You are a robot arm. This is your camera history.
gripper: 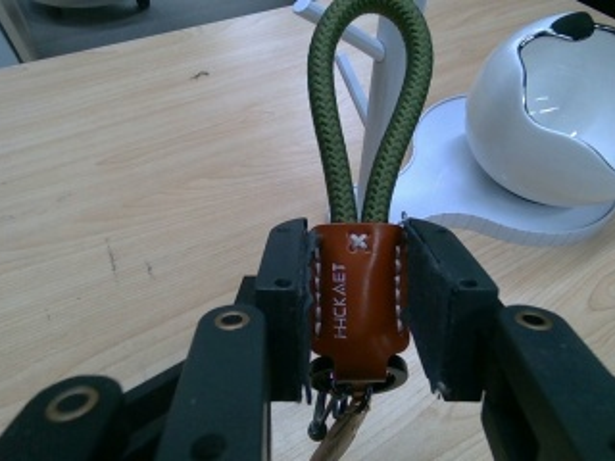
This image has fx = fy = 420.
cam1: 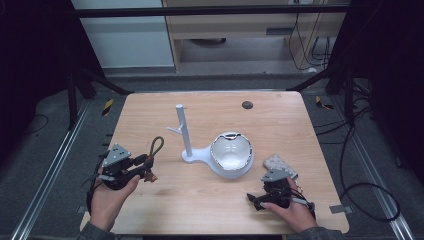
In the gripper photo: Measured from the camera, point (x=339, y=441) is ten centimetres away.
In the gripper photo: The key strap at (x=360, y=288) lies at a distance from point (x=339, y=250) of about one centimetre.
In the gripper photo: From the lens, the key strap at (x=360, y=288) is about nine centimetres away.
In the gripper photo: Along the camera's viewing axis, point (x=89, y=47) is one hundred forty-eight centimetres out.
